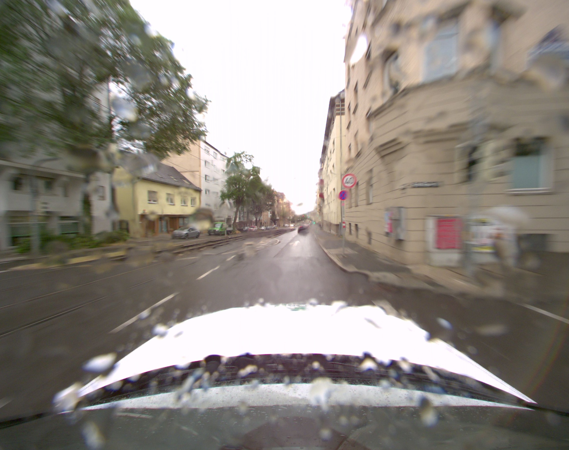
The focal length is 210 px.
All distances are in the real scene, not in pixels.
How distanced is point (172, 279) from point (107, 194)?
2128 cm

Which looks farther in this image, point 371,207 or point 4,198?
point 4,198

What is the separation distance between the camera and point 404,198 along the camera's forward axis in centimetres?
686

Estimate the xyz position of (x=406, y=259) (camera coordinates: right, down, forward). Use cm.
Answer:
(369, 109, 667)

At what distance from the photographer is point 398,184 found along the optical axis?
735cm

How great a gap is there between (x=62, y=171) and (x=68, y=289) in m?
17.2

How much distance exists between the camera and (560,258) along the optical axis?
570cm

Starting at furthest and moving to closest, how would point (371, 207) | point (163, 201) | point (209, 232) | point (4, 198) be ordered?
point (209, 232) → point (163, 201) → point (4, 198) → point (371, 207)

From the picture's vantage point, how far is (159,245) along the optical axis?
1596 cm

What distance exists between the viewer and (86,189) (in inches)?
607

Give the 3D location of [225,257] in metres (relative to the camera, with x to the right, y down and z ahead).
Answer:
(-2.92, 1.54, 9.84)

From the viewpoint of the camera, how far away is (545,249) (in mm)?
6291

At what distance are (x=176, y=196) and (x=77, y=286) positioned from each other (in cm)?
2923

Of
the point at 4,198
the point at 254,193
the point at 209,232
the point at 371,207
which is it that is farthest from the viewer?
the point at 254,193

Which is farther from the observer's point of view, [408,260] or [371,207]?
[371,207]

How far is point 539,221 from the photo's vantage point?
6214 mm

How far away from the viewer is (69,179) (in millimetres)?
17686

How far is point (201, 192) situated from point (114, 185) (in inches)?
783

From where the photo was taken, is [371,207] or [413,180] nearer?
[413,180]

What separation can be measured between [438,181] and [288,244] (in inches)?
413

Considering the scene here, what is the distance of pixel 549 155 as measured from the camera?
626 centimetres

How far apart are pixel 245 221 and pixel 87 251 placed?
165 ft

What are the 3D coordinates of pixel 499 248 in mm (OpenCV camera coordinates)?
(5951, 699, 6011)
